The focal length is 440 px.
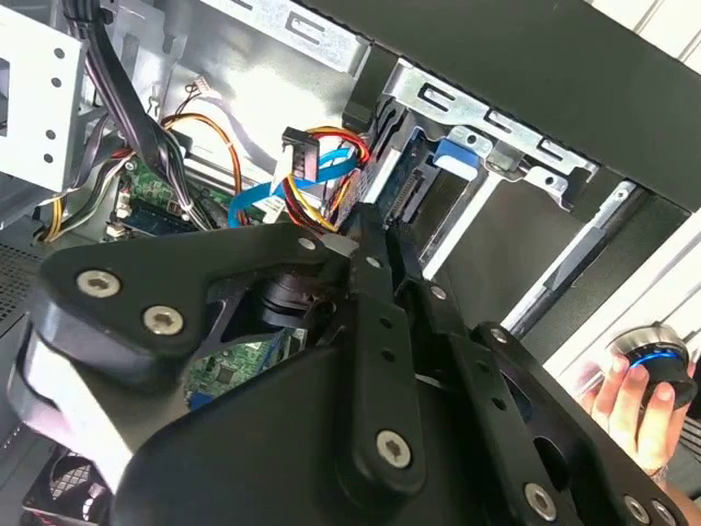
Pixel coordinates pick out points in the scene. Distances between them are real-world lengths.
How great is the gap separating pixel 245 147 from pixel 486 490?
0.297 m

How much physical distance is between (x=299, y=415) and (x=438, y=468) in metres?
0.025

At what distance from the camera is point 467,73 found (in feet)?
0.440

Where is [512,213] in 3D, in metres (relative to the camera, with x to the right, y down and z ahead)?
(0.101, -0.030, 0.267)

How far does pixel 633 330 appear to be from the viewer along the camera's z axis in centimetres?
40.7

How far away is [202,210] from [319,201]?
91 millimetres

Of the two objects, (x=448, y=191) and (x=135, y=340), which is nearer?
(x=135, y=340)

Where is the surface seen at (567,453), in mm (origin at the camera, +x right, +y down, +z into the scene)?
(48, 42, 93)

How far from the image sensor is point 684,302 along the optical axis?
0.391 metres

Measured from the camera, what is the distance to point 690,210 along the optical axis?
156 mm

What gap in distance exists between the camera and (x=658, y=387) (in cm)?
36.5

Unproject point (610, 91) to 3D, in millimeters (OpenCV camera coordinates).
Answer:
(83, -53, 135)

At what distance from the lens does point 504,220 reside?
27.3cm

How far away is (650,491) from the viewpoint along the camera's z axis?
0.275ft

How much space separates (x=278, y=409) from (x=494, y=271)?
0.219m

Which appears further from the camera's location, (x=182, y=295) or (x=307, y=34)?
(x=307, y=34)

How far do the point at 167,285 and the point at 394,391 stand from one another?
0.043 m

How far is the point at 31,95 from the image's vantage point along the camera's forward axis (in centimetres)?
15.3

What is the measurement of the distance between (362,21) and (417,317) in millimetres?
88

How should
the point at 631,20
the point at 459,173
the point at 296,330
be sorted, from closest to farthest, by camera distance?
the point at 296,330, the point at 459,173, the point at 631,20

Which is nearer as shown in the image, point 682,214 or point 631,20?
point 682,214

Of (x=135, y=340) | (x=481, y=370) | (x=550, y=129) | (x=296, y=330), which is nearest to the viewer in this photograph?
(x=135, y=340)

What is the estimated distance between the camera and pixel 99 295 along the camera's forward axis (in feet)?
0.219
